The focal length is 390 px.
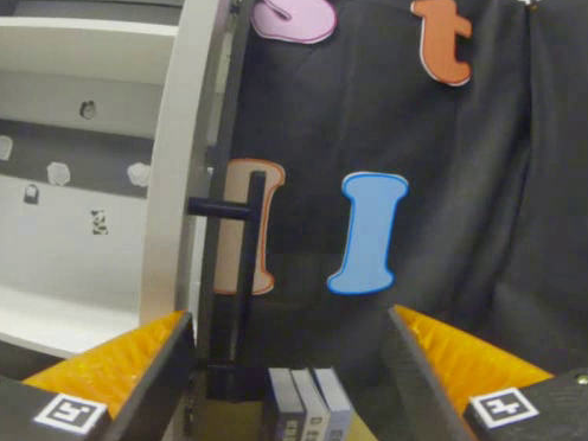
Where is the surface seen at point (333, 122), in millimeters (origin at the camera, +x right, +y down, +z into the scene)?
(85, -231, 763)

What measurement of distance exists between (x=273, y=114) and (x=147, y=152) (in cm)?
27.0

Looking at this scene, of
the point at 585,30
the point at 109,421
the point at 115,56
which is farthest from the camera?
the point at 585,30

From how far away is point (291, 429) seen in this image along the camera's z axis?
551mm

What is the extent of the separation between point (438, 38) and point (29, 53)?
83.3cm

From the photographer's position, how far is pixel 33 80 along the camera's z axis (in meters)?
0.562

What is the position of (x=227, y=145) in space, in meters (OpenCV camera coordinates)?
(-0.073, -0.092, 0.400)

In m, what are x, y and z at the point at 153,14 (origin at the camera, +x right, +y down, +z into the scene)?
(-0.265, -0.424, 0.569)

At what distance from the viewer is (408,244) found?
85.6 cm

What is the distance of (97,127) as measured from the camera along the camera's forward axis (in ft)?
2.045

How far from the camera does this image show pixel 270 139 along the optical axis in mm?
754

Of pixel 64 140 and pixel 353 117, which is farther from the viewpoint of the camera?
pixel 353 117

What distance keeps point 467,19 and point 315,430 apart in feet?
3.373

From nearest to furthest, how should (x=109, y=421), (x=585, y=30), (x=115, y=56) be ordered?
(x=109, y=421)
(x=115, y=56)
(x=585, y=30)

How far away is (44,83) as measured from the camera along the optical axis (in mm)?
571

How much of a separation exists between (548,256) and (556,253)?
0.024 metres

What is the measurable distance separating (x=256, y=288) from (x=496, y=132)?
67.2 centimetres

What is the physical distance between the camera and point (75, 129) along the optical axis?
0.612 metres

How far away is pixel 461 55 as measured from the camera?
733mm

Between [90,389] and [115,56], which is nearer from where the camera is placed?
[90,389]

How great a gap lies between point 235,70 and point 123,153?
370 mm

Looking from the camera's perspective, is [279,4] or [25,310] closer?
[25,310]

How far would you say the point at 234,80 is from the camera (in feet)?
1.260
